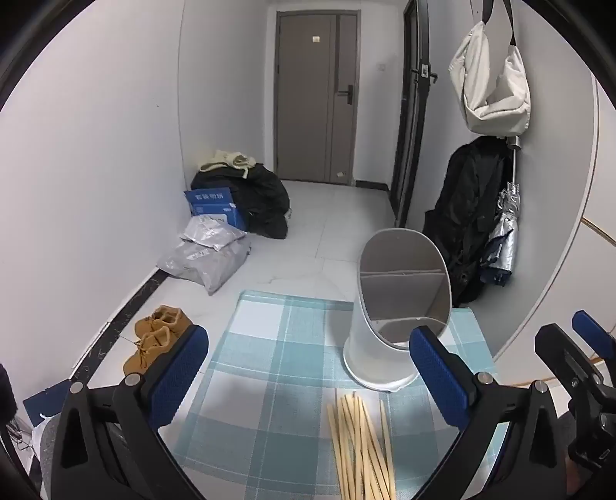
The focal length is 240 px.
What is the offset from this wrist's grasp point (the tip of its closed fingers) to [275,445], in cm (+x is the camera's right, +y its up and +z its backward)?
(-3.6, -16.9, -7.5)

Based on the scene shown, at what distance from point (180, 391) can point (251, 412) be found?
212 mm

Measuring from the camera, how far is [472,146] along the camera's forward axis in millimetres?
399

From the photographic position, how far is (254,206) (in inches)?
48.34

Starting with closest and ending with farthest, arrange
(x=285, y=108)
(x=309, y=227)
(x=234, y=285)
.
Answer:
(x=234, y=285), (x=309, y=227), (x=285, y=108)

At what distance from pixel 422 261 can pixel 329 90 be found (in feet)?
7.660

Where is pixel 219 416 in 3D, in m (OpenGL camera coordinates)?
(-0.106, -0.186, -0.228)

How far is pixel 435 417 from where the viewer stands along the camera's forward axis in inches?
8.81

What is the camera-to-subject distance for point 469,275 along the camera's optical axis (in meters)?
0.448

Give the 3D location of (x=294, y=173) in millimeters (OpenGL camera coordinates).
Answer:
(-138, 970, -2475)

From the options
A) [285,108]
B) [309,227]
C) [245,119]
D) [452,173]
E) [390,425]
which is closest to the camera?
[390,425]

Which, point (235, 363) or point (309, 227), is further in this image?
point (309, 227)

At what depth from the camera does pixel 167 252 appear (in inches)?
42.06

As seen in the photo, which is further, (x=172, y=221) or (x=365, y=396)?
(x=172, y=221)

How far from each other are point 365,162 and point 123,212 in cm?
218.4

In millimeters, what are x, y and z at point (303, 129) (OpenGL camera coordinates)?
(-39, 1361, -2172)

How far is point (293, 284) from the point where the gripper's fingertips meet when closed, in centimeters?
95.8

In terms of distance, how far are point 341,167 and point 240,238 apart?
158.5 cm

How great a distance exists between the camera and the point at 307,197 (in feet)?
6.783

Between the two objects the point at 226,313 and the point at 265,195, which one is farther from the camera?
the point at 265,195

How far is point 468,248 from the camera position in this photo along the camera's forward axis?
0.447 metres

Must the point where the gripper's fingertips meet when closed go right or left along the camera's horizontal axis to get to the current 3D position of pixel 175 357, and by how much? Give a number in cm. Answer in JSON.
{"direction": "left", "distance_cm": 5.0}

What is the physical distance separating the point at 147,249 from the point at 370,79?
2.310m

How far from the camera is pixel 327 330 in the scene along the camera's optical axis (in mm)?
357

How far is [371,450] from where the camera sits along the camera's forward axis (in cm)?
19.8

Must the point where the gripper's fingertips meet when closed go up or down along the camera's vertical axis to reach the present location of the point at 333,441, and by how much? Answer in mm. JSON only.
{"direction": "down", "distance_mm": 168}

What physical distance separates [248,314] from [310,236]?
1.124 meters
